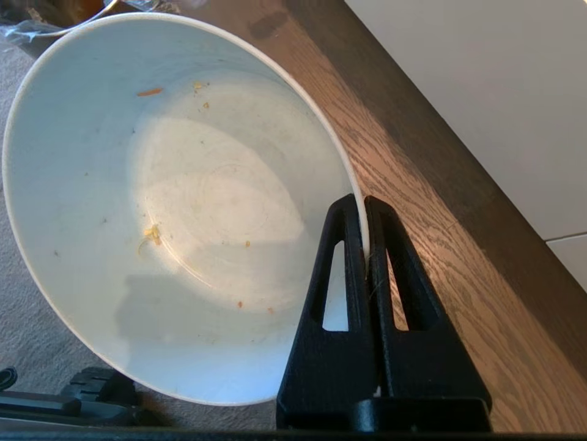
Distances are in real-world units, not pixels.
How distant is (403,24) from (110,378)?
25.78 inches

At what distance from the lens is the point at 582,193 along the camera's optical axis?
1.371 feet

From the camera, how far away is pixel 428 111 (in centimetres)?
71.8

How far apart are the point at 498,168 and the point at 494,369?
13.45 inches

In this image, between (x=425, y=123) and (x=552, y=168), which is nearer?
(x=552, y=168)

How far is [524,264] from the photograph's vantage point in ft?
2.158

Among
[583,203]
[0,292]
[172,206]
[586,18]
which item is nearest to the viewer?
[172,206]

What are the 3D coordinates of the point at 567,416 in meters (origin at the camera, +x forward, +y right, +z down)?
(0.612, 0.459, 0.328)

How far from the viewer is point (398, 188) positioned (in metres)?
0.700

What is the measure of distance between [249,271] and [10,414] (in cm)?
42.1

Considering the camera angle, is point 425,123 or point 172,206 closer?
point 172,206

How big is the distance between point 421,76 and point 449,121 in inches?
3.16

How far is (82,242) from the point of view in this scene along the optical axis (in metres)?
0.177

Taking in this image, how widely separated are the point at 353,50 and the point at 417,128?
0.650ft

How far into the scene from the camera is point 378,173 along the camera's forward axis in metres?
0.708

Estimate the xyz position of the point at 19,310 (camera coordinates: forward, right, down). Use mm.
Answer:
(707, -462, 153)

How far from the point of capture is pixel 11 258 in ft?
2.370

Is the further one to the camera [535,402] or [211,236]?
[535,402]

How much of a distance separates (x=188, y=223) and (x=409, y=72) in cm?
52.7

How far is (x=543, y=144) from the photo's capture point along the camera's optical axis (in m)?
0.428

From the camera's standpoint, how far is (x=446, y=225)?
0.681 m

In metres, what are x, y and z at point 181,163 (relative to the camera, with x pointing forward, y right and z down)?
(0.183, -0.050, -0.025)

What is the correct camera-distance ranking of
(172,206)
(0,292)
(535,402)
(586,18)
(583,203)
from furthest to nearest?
(0,292), (535,402), (583,203), (586,18), (172,206)
